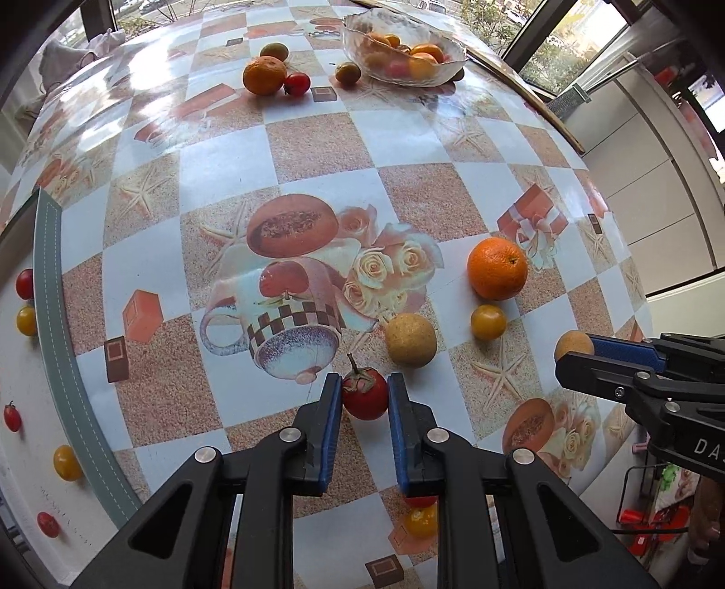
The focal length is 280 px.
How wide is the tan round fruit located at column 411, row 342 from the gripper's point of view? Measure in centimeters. 2.5 centimetres.
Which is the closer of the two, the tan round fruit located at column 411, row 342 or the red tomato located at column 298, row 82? The tan round fruit.
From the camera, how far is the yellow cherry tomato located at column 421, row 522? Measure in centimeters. 11.7 centimetres.
